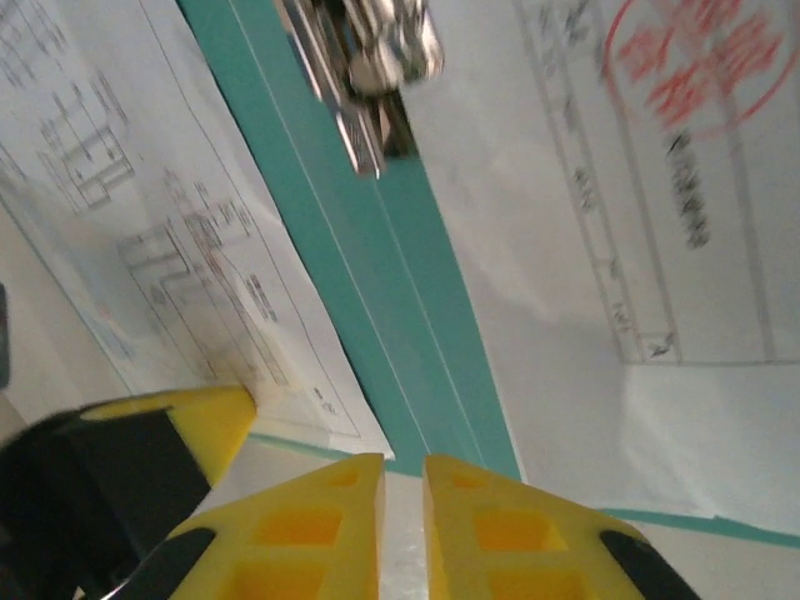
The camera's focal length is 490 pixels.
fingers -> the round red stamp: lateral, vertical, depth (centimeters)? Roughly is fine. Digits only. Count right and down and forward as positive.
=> [5, -7, 2]
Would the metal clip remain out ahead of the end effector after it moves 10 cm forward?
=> no
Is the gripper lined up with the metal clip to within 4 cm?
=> no
